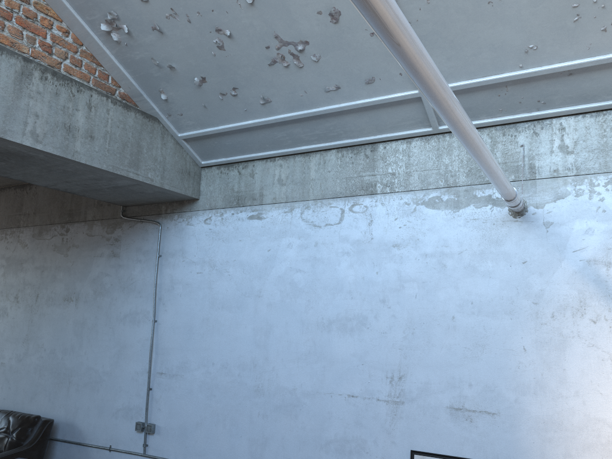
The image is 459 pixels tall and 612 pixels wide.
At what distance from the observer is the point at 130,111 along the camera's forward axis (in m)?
4.84

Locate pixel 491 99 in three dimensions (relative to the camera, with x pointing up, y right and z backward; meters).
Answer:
(0.99, 1.42, -4.06)

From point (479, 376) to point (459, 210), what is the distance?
1292 millimetres

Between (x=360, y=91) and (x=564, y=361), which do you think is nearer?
(x=564, y=361)

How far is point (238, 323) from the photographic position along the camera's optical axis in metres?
5.14

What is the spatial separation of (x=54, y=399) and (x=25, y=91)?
3882 mm

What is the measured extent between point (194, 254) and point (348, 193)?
1.82 m

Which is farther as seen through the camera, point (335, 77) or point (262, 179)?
point (262, 179)

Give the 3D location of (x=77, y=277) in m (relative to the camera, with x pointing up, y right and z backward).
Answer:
(-0.57, -2.74, -6.36)

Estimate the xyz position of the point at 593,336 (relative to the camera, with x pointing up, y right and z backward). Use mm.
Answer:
(-747, 2001, -3693)

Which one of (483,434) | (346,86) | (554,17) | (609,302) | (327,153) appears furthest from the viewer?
(327,153)

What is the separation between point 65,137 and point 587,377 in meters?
4.28

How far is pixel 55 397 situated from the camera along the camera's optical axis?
621 centimetres

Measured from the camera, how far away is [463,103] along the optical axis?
4.15 meters

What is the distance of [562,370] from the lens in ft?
12.3

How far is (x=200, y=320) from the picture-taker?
5.37 metres

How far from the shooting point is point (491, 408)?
3934mm

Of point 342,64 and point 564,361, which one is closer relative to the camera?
point 564,361

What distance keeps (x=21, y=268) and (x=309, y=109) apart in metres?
4.67

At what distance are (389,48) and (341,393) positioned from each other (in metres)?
3.48

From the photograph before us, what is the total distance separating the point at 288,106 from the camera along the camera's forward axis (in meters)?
4.63

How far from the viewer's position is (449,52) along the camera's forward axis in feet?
12.5

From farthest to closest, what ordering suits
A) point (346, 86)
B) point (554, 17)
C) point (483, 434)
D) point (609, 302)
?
point (346, 86) > point (483, 434) > point (609, 302) > point (554, 17)
